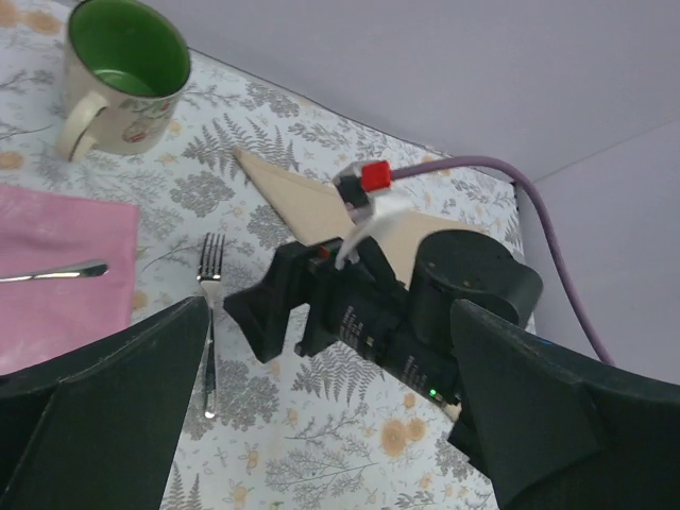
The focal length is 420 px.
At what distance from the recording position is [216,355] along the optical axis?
1.457 feet

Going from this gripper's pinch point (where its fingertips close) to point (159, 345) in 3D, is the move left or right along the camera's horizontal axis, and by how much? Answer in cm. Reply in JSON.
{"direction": "left", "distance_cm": 4.4}

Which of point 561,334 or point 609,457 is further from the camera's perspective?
point 561,334

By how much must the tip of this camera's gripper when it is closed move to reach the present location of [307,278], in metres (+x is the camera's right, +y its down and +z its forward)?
(-0.017, -0.003, 0.162)

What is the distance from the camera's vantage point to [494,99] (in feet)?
2.094

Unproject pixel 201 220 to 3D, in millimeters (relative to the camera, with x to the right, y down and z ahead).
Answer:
(-148, -44, 474)

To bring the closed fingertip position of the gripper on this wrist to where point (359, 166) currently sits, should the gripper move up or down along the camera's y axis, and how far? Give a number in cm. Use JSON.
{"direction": "up", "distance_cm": 8.3}

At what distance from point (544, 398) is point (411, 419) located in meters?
0.521

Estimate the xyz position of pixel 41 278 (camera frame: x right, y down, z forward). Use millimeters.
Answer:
(-261, 18, 371)

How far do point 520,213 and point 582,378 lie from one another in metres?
0.908

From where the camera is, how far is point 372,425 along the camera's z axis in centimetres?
52.9

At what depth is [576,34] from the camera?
1.710ft

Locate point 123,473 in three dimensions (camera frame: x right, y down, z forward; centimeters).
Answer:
(-4.6, 4.8, 9.1)

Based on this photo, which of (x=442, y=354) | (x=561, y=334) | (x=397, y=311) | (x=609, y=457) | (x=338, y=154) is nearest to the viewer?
(x=609, y=457)

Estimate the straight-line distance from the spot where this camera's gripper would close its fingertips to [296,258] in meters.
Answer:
0.149

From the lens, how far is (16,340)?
13.79 inches

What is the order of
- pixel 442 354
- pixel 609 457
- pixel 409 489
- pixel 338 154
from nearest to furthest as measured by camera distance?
pixel 609 457 < pixel 442 354 < pixel 409 489 < pixel 338 154

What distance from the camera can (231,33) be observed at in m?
0.516

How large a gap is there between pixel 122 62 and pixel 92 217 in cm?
16.8

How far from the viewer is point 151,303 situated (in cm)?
42.2

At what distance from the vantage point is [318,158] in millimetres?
596

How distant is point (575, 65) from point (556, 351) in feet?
2.056

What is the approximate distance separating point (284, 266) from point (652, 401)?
0.817 ft

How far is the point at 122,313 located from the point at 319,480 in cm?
28.3

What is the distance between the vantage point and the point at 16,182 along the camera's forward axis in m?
0.383

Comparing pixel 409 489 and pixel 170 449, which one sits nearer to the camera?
pixel 170 449

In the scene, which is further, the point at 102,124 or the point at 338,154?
the point at 338,154
